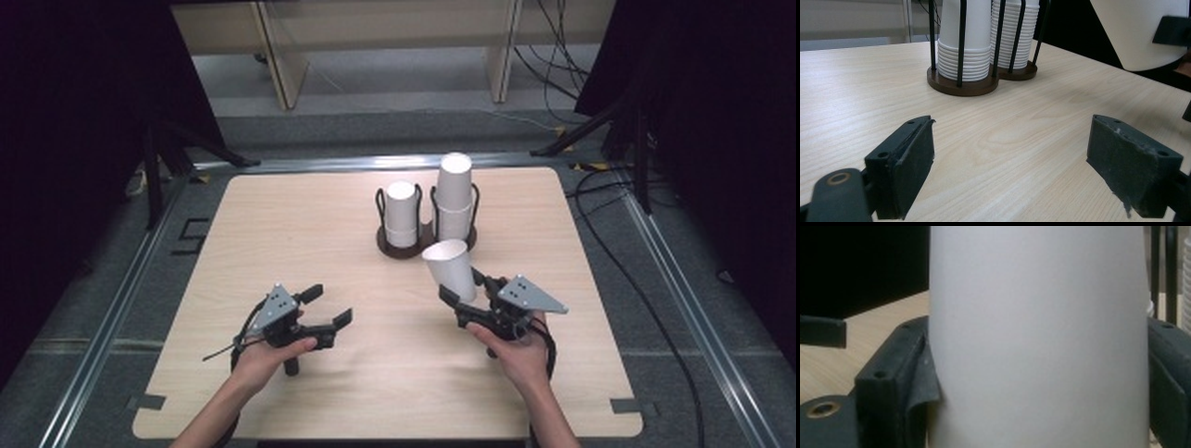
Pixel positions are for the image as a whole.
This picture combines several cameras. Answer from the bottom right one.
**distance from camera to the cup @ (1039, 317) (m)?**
0.068 m

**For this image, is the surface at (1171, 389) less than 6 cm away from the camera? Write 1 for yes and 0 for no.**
0

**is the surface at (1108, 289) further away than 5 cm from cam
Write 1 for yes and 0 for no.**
1

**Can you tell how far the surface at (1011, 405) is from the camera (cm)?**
6.9 cm

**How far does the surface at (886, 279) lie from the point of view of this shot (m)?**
1.356 m

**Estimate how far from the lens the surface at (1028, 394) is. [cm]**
6.9 cm

